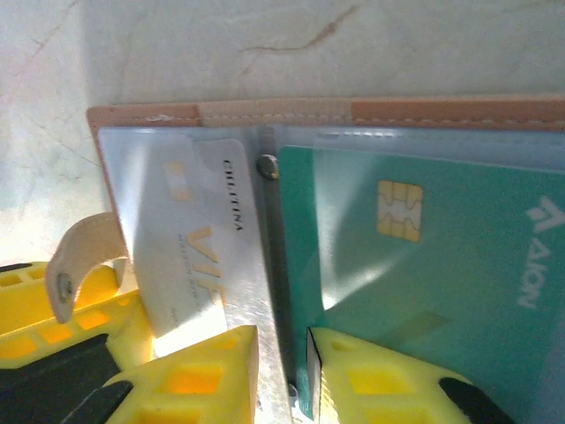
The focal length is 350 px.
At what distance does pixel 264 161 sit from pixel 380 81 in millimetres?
31

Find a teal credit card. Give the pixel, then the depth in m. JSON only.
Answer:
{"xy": [423, 238], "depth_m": 0.063}

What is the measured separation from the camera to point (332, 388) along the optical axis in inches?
2.43

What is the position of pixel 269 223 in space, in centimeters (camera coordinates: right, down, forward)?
(-0.2, 0.3, 9.0)

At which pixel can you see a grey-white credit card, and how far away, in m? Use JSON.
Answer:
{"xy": [190, 238], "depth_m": 0.103}

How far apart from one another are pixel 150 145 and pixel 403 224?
72mm

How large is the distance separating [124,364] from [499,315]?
115 millimetres

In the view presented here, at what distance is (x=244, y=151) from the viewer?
7.9 cm

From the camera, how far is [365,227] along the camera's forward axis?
7.0cm

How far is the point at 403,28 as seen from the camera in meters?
0.060

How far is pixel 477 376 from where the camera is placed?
6.5cm

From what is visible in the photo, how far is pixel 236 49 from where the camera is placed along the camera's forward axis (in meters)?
0.082

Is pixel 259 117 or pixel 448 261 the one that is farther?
pixel 259 117

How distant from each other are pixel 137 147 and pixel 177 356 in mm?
62

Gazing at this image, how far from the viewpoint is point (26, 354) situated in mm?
103

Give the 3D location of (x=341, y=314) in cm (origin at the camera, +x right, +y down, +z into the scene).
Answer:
(1.5, 2.4, 8.2)

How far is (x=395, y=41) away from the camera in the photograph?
6.2 centimetres

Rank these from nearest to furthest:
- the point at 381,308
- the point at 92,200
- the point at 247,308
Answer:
the point at 381,308, the point at 247,308, the point at 92,200

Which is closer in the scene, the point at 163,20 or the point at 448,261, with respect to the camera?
the point at 448,261
